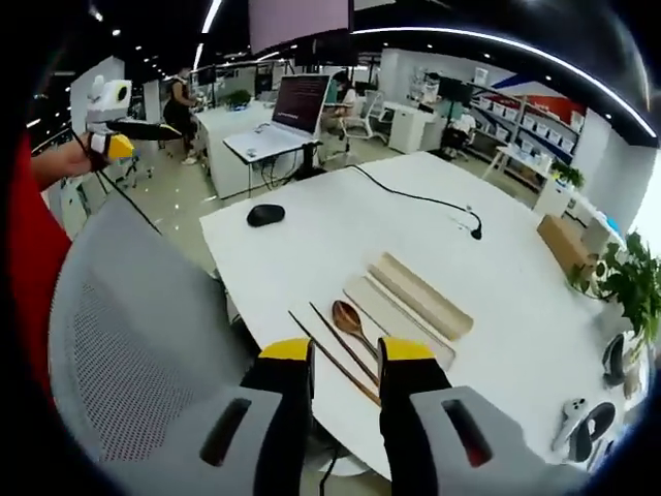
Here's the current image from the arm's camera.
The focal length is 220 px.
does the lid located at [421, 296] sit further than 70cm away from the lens No.
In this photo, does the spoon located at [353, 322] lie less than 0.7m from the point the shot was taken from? Yes.
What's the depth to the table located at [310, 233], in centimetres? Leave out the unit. 51.9
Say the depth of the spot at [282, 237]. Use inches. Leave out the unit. 19.8
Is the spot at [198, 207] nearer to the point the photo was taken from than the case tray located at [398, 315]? No.
